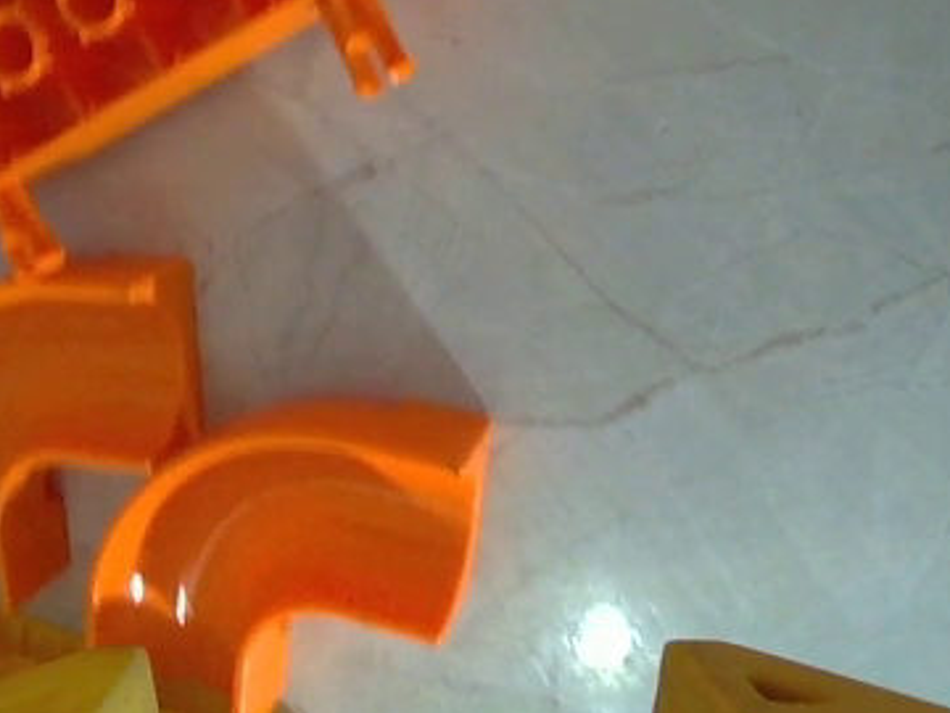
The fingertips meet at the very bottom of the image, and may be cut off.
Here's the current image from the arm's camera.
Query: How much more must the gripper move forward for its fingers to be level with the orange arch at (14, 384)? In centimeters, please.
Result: 8.5 centimeters
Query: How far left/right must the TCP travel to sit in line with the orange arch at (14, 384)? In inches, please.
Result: 2.6 inches to the left
